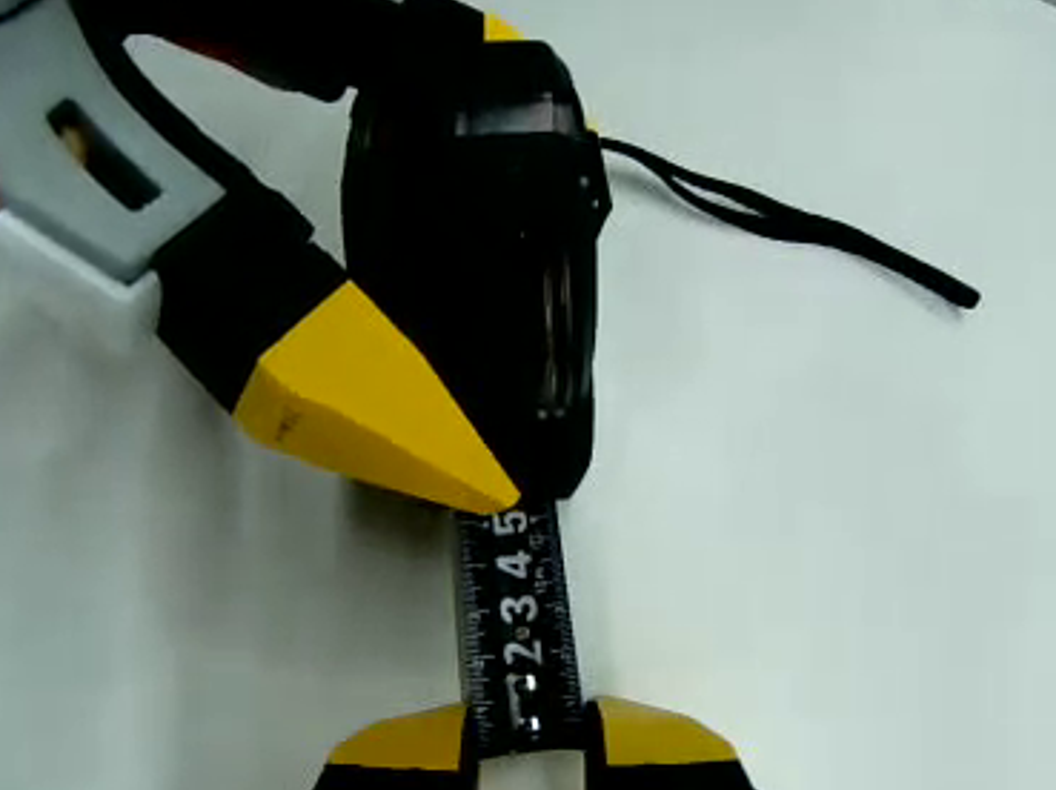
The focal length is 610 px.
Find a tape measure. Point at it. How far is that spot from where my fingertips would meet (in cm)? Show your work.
Where the fingertips would meet: pixel (556, 694), depth ≈ 12.5 cm
Tape measure: pixel (519, 671), depth ≈ 11.2 cm
Forward = object depth - fingertip depth = 11.2 - 12.5 = -1.3 cm
Right of the fingertips ≈ -0.8 cm
Down from the fingertips ≈ -1.2 cm
Straight-line distance = sqrt(forward^2 + right^2 + down^2) = sqrt((-1.3)^2 + (-0.8)^2 + (-1.2)^2) = 1.9 cm
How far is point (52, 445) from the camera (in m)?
0.155
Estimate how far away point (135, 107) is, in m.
0.072
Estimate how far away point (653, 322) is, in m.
0.164
